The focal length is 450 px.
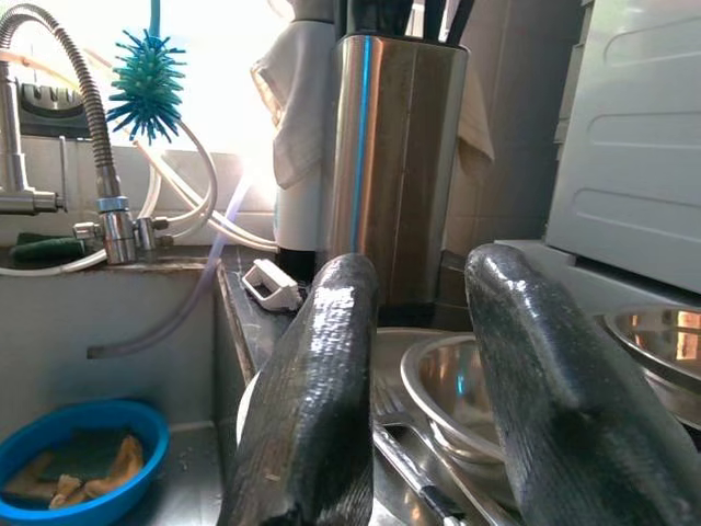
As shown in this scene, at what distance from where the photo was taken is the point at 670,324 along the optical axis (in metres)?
0.295

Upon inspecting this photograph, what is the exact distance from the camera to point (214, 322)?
1.667ft

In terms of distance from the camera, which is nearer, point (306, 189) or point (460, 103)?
point (460, 103)

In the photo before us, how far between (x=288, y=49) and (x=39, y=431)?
1.566 ft

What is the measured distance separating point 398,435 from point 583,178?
416mm

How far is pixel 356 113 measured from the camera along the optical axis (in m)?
0.366

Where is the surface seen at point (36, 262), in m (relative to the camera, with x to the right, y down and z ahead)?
(-0.325, 0.012, 0.448)

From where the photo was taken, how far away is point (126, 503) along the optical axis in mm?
405

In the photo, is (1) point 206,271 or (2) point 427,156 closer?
(2) point 427,156

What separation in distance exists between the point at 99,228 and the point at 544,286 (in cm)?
35.4

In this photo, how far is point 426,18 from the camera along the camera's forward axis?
0.367m

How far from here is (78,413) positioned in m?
0.482

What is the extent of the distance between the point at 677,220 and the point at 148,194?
0.558 metres

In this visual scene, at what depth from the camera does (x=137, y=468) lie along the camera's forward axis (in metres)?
0.445

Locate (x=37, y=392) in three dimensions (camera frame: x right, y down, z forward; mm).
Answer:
(-348, 159, 479)

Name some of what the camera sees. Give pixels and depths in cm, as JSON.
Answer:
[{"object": "tall steel utensil holder", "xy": [394, 163], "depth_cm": 37.2}]

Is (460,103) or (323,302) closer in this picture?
(323,302)

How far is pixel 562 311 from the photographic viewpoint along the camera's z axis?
6.8 centimetres
